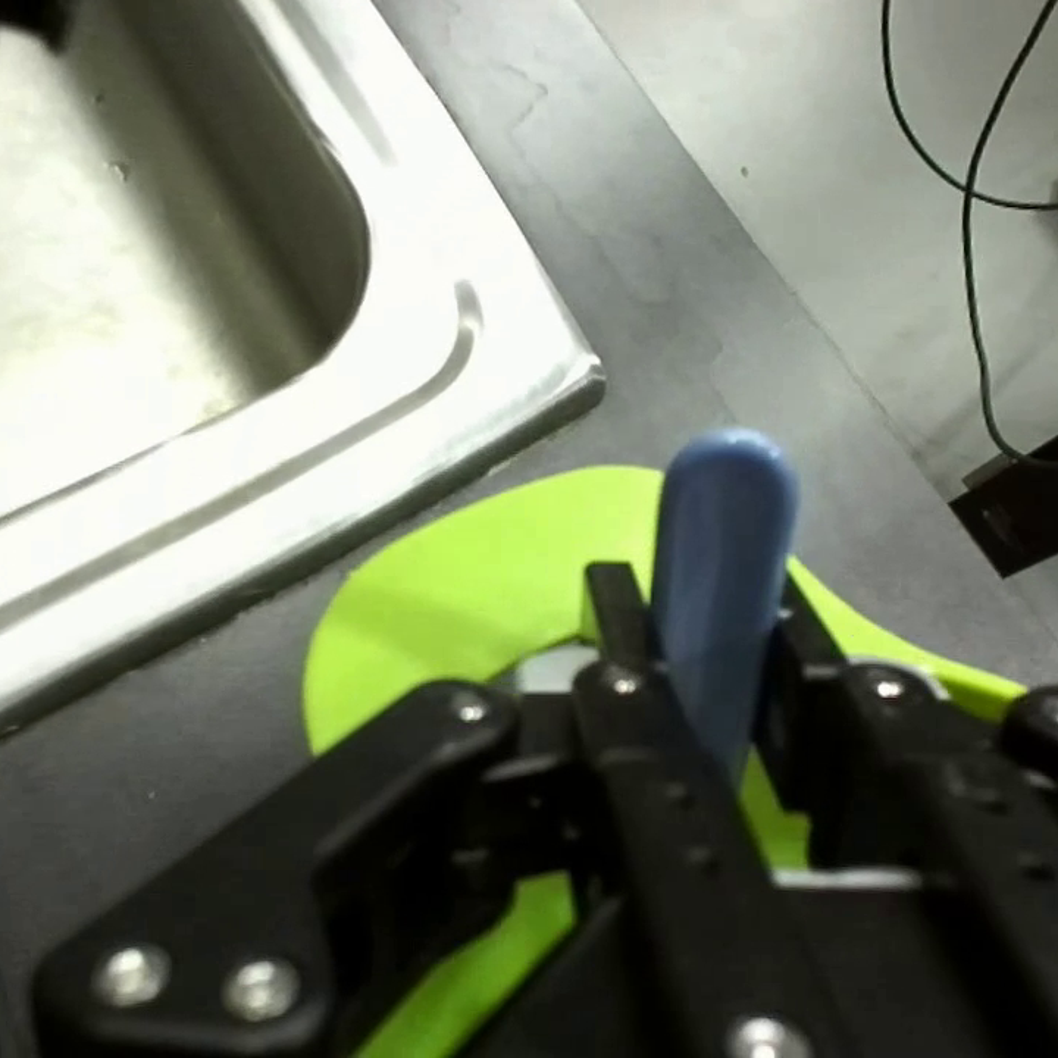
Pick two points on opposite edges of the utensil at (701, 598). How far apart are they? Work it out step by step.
True span ≈ 1.7 cm
Endpoints: (653, 591), (778, 611)
Span in pixels = √((778 - 653)² + (611 - 591)²) = 127 px
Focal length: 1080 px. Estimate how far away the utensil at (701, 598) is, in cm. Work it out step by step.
Depth = focal length · true span / span in pixels = 1080 · 1.7 / 127 = 14.5 cm
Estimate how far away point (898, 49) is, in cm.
153.2
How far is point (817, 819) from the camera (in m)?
0.14
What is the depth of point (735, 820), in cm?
9.5
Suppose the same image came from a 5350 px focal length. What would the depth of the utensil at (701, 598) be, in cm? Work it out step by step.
Depth = focal length · true span / span in pixels = 5350 · 1.7 / 127 = 71.6 cm
